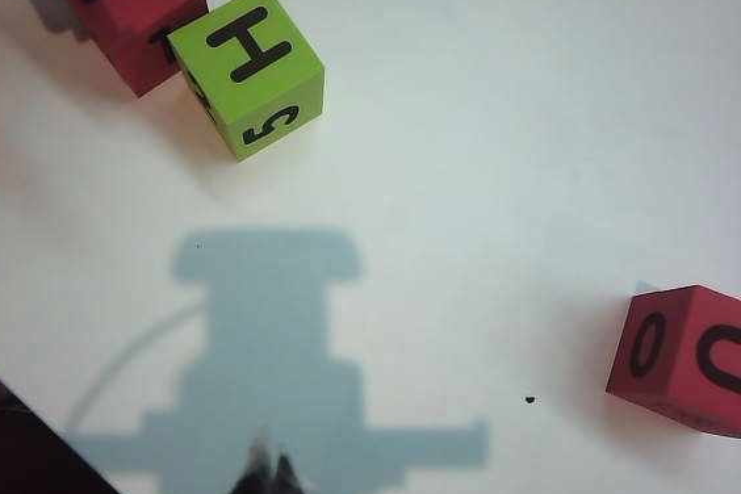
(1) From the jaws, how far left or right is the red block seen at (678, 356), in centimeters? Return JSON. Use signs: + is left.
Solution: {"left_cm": -14.9}
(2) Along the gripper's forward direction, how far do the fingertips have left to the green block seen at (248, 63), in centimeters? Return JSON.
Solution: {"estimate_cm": 20.2}
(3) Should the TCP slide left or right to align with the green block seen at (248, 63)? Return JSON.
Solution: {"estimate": "left"}
